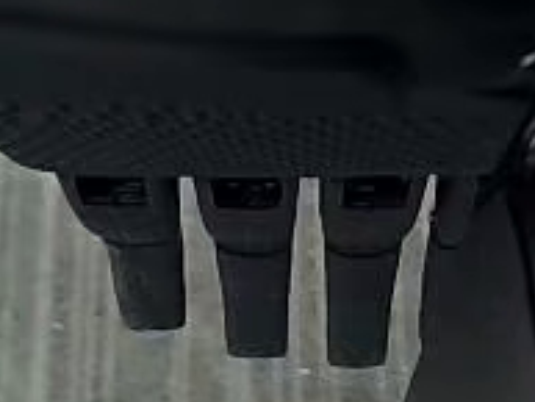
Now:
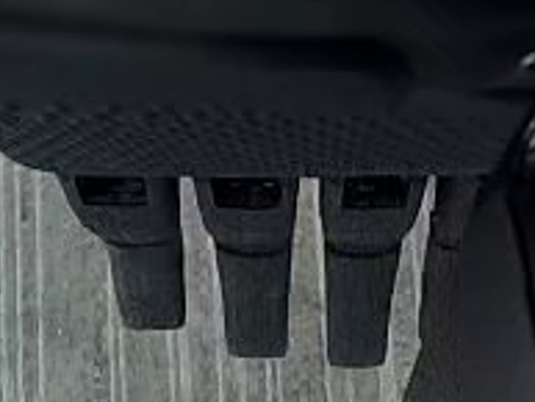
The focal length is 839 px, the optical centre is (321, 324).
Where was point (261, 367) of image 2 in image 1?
out of view
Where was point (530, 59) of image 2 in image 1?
on the gripper
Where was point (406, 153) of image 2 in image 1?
on the gripper
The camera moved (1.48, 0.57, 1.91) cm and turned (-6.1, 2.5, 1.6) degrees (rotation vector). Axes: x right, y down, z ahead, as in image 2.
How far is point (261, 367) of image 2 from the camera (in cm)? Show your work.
Match in image 1: out of view, so can't triangulate
Estimated depth: about 61.5 cm
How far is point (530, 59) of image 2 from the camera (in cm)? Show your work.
Match in image 1: it moves with the camera, so can't triangulate
Estimated depth: about 5.8 cm
